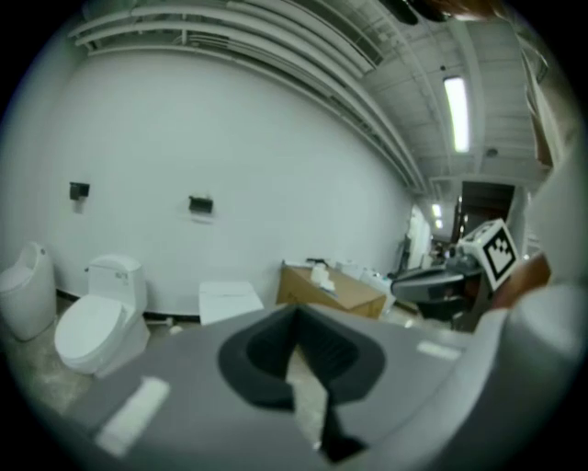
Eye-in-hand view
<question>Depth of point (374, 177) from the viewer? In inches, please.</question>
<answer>78.8 inches or so.</answer>
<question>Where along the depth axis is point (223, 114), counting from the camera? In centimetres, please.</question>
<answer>84.9 centimetres, roughly.</answer>
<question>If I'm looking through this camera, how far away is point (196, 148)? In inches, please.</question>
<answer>It's roughly 32.2 inches from the lens.</answer>
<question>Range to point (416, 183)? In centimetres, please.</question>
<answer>Approximately 240.4 centimetres.</answer>
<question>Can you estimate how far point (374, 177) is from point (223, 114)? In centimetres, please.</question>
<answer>Best guess: 221.6 centimetres.</answer>
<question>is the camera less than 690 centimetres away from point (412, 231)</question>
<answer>yep</answer>
